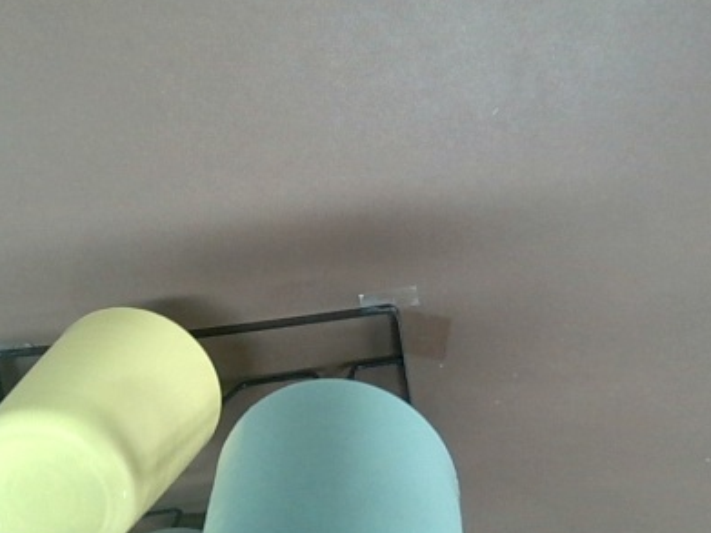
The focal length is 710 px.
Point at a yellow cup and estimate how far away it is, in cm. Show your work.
Pixel: (117, 406)
Edge pixels: (25, 375), (158, 494)
Apparent span = sqrt((158 - 25)**2 + (494 - 375)**2) = 178 px
Actual span ~ 6.2 cm
Depth = focal length * actual span / apparent span = 710 * 6.2 / 178 = 24.7 cm
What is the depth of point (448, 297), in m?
0.365
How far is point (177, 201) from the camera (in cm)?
35.5
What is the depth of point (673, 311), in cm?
36.3
